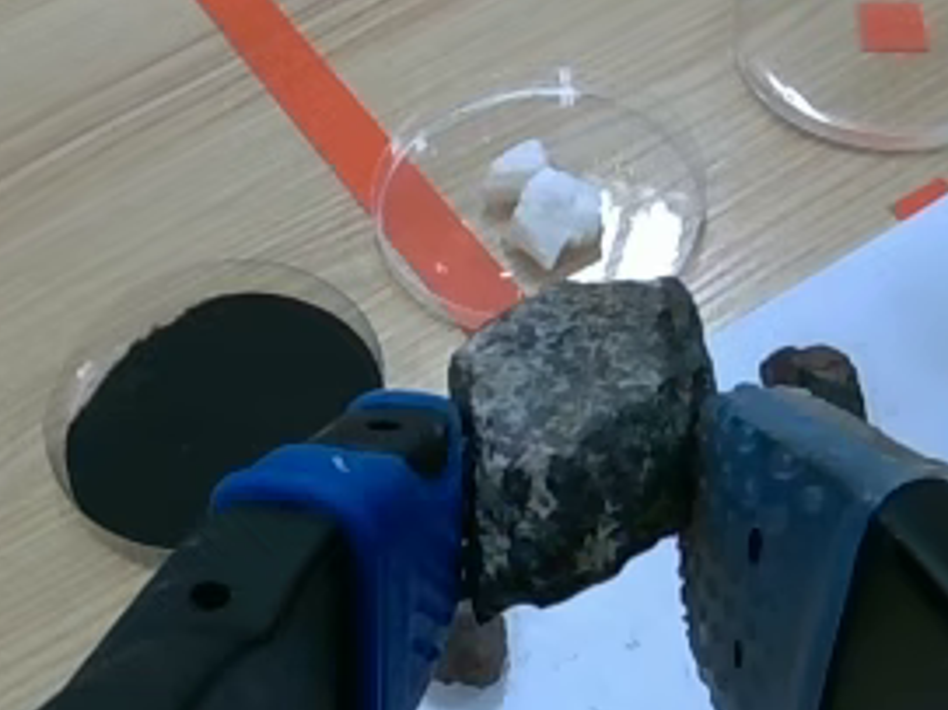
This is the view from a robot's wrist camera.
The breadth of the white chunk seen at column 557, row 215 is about 2.3 cm.
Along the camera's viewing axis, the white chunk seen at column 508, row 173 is 36.7 cm out.
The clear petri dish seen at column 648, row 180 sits 37.5 cm from the camera.
